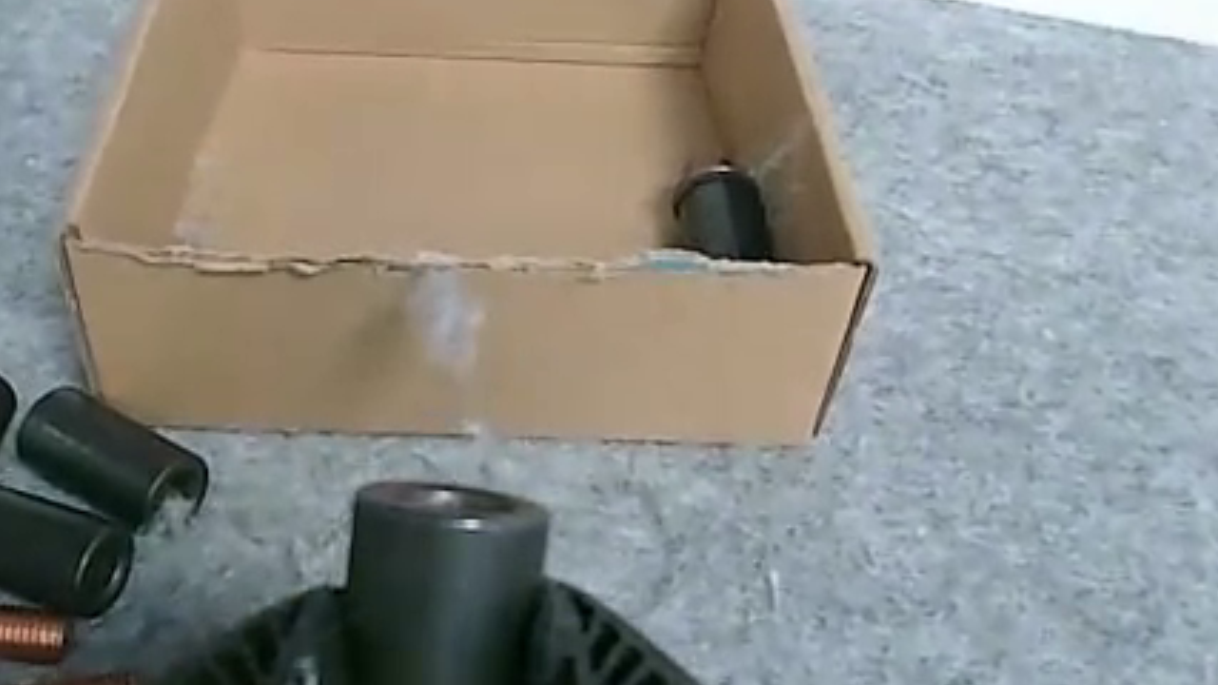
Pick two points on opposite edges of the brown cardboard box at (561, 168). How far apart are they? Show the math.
True size: about 14.9 cm
Edges: (92, 154), (845, 177)
Size in pixels = sqrt((845 - 92)^2 + (177 - 154)^2) = 753 px
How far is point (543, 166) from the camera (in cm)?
34.0
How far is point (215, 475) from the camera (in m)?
0.260
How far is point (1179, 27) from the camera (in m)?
0.415
